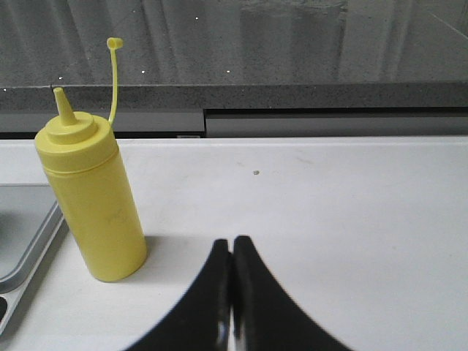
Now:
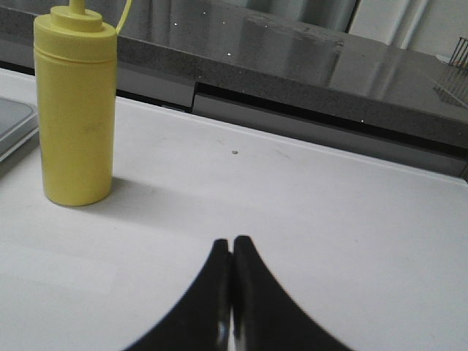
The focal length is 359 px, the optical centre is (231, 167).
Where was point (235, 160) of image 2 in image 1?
[258, 182]
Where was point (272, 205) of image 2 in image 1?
[303, 227]
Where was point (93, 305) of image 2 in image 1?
out of view
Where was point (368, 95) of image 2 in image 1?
[381, 77]
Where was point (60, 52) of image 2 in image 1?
[65, 167]
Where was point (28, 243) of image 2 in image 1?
[88, 331]
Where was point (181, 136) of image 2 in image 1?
[202, 168]
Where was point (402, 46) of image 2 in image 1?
out of view
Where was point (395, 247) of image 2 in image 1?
[436, 244]
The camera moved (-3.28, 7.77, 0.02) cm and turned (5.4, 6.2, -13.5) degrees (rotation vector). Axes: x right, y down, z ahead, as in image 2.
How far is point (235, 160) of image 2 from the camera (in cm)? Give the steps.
Same point in image 1: (258, 182)
Lens distortion: small
Without the rotation = (258, 182) rotated by (-5.4, -6.2, 13.5) degrees = (211, 217)
Parallax in y = 217 − 160 = 57 px
Pixels from centre = 217 − 167 = 50 px
Depth = (focal length × move down − pixels from centre × move ahead) / parallax = (359 × 7.77 − 50 × 0.02) / 57 = (2789.43 − 1) / 57 = 2788.43 / 57 = 48.9 cm
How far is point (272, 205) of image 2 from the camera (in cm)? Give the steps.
Same point in image 1: (303, 227)
Lens distortion: small
Without the rotation = (303, 227) rotated by (-5.4, -6.2, 13.5) degrees = (245, 272)
Parallax in y = 272 − 205 = 67 px
Pixels from centre = 272 − 167 = 105 px
Depth = (focal length × move down − pixels from centre × move ahead) / parallax = (359 × 7.77 − 105 × 0.02) / 67 = (2789.43 − 2.1) / 67 = 2787.33 / 67 = 41.6 cm
